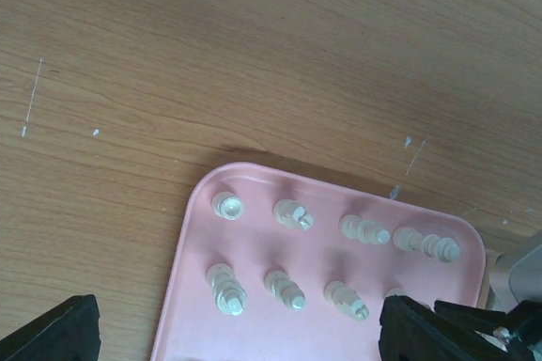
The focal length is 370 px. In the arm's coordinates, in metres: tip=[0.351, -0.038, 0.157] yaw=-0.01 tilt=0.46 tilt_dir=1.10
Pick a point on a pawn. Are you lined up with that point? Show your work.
Pawn: pixel (277, 282)
Where the gripper would land: (192, 236)
Gap right in the image ≈ 0.052 m
Gap up in the image ≈ -0.028 m
Image right, in the arm's axes = (cos(yaw), sin(yaw)) = (cos(-0.01), sin(-0.01)) = (1.000, -0.010)
Image up, in the arm's axes = (-sin(yaw), cos(yaw)) = (0.010, 1.000)
Move = gap right × image right + gap up × image up = 0.052 × (1.000, -0.010) + (-0.028) × (0.010, 1.000) = (0.052, -0.029) m
Target = tip + move = (0.351, -0.038) + (0.052, -0.029) = (0.403, -0.067) m
Distance to move = √(0.052² + (-0.029)²) = 0.060 m
Lined up (within 0.02 m)? 0.060 ≥ 0.02, so no
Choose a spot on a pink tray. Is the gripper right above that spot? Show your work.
Pink tray: pixel (302, 351)
Where the gripper would land: (192, 236)
Gap right in the image ≈ 0.077 m
Gap up in the image ≈ -0.082 m
Image right, in the arm's axes = (cos(yaw), sin(yaw)) = (cos(-0.01), sin(-0.01)) = (1.000, -0.010)
Image up, in the arm's axes = (-sin(yaw), cos(yaw)) = (0.010, 1.000)
Move = gap right × image right + gap up × image up = 0.077 × (1.000, -0.010) + (-0.082) × (0.010, 1.000) = (0.076, -0.083) m
Target = tip + move = (0.351, -0.038) + (0.076, -0.083) = (0.427, -0.121) m
Distance to move = √(0.076² + (-0.083)²) = 0.113 m
Lined up (within 0.02 m)? 0.113 ≥ 0.02, so no
